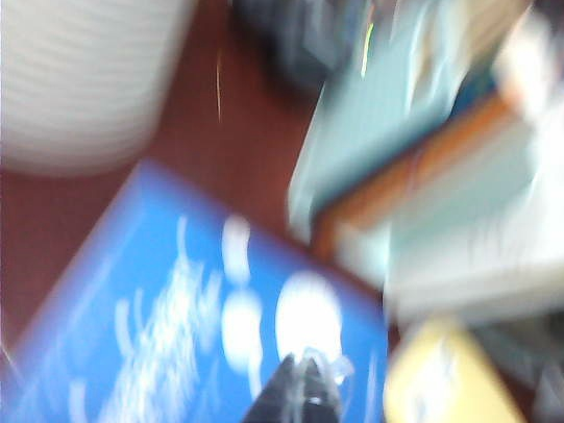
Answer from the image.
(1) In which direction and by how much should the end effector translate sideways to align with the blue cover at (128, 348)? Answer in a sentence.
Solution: The arm's lateral step to align the jaws with the blue cover at (128, 348) is 0.100 m left.
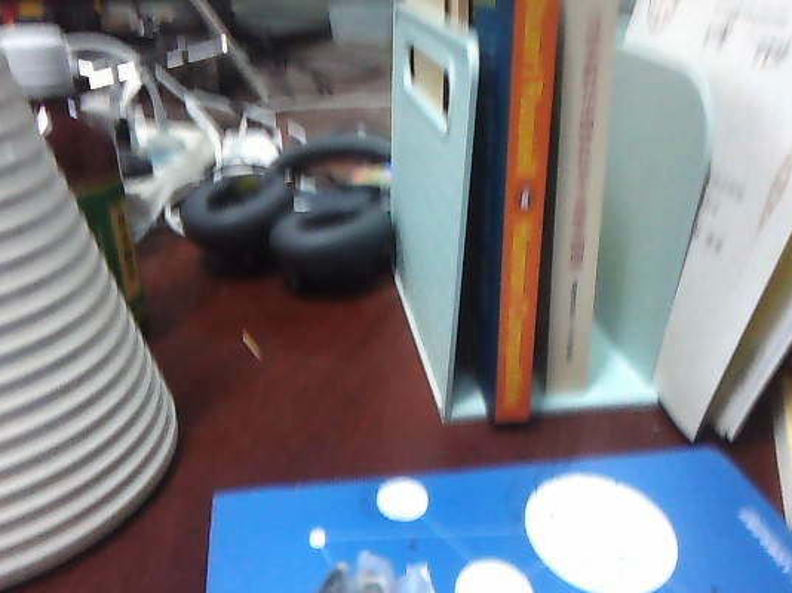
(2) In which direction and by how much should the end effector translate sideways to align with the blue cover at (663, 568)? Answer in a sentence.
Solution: The arm's lateral step to align the jaws with the blue cover at (663, 568) is 0.099 m right.
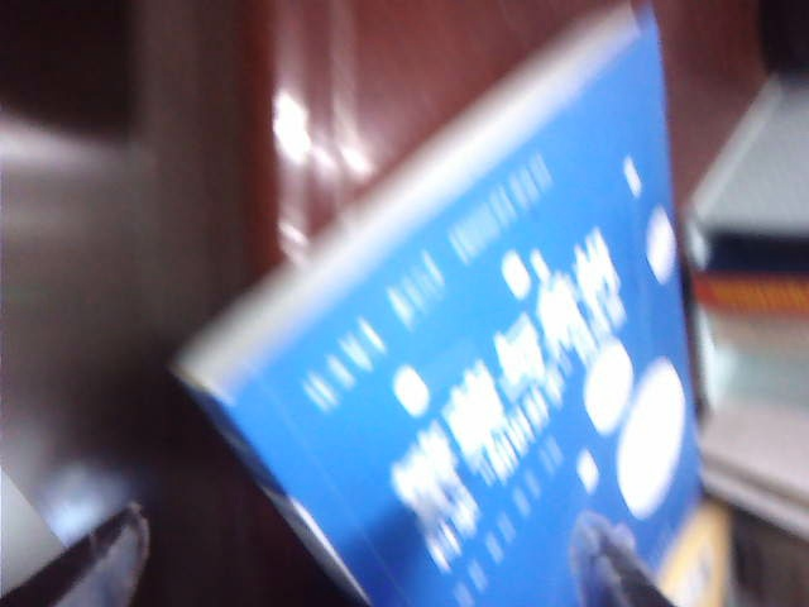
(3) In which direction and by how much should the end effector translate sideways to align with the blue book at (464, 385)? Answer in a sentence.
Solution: The arm's lateral step to align the jaws with the blue book at (464, 385) is 0.021 m right.
